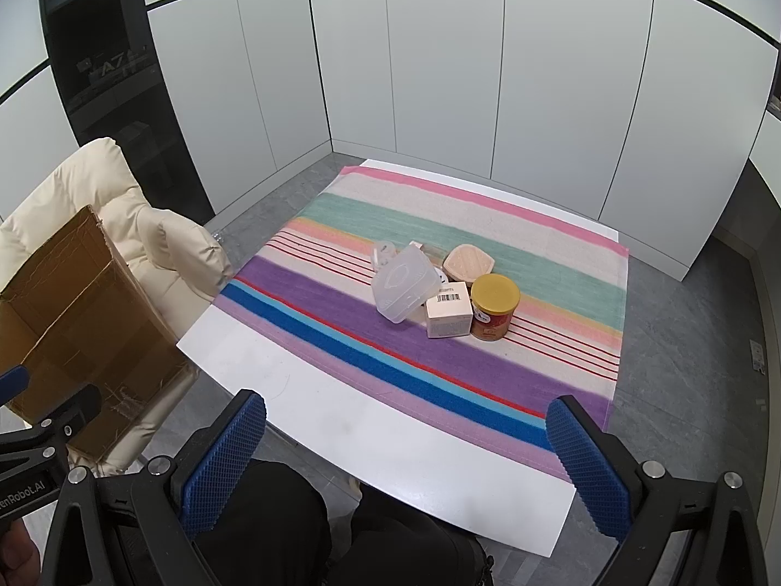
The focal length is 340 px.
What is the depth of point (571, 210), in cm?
118.2
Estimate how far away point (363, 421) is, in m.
0.35
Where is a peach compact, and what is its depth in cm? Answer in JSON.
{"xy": [468, 261], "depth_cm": 45.1}
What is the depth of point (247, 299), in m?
0.47
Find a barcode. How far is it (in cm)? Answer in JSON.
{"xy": [448, 297], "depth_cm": 39.6}
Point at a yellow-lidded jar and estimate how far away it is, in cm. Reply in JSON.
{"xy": [494, 307], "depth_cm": 36.5}
